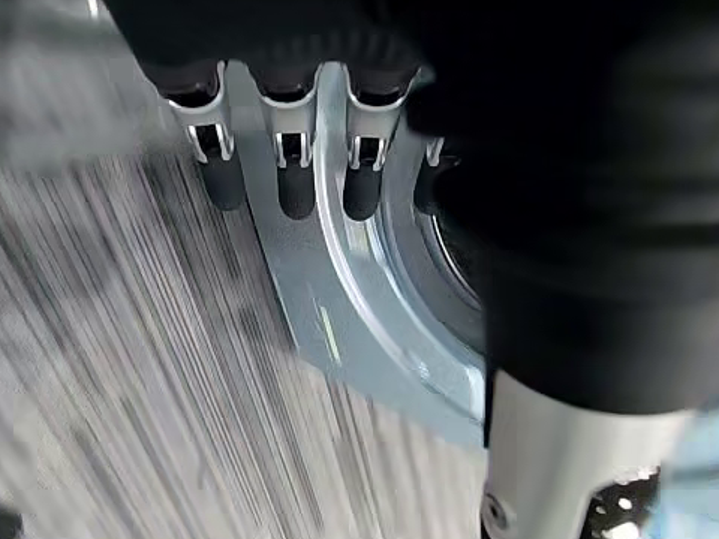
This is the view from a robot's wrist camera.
sensor-to-pixel 265,29 distance	7.5 cm
pixel 102,74 depth estimate	52.5 cm
pixel 502,399 camera depth	8.7 cm
distance camera to pixel 66,503	56.4 cm
pixel 268,32 z distance from camera	7.5 cm
pixel 247,488 camera depth	77.0 cm
